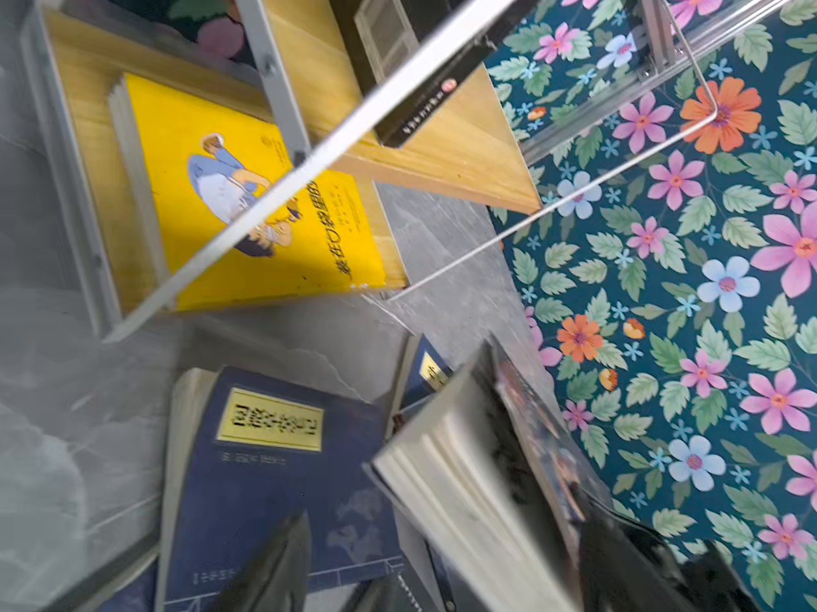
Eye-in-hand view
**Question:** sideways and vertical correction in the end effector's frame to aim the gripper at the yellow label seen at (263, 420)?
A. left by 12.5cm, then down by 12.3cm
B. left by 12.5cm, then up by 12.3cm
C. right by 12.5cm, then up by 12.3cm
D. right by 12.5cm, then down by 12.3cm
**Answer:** A

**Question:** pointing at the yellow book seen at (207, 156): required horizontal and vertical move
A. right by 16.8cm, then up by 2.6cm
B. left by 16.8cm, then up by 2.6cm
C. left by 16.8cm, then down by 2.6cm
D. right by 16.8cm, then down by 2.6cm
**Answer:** B

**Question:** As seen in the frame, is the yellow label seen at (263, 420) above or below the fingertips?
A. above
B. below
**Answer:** A

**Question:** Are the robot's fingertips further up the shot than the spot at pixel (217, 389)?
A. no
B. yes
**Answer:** A

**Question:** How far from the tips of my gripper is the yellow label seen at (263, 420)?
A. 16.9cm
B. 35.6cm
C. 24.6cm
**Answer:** C

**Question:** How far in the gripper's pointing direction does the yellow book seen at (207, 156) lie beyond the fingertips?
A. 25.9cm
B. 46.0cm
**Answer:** A

